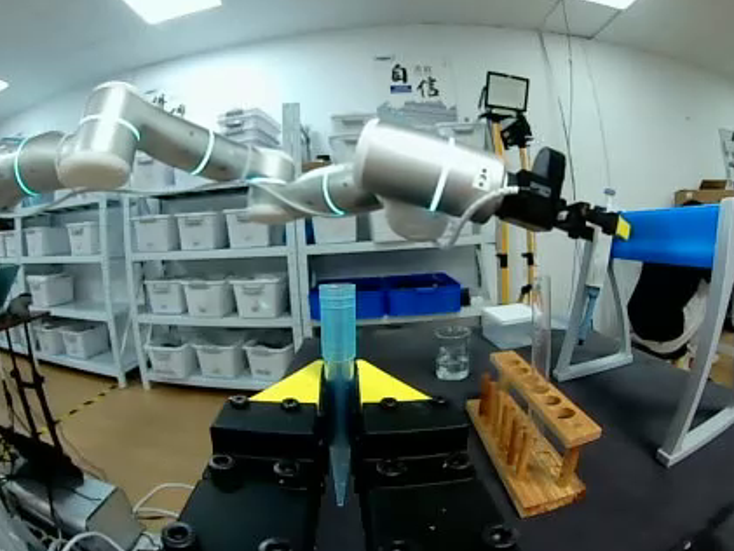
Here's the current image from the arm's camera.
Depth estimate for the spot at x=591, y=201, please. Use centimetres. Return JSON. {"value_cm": 252.4}
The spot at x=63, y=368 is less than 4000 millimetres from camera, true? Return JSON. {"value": true}
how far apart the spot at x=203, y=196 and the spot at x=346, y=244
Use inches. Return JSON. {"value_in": 47.4}
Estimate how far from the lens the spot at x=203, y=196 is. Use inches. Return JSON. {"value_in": 95.6}
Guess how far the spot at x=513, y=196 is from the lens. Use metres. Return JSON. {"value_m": 0.427}
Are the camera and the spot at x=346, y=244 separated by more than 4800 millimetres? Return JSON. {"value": false}
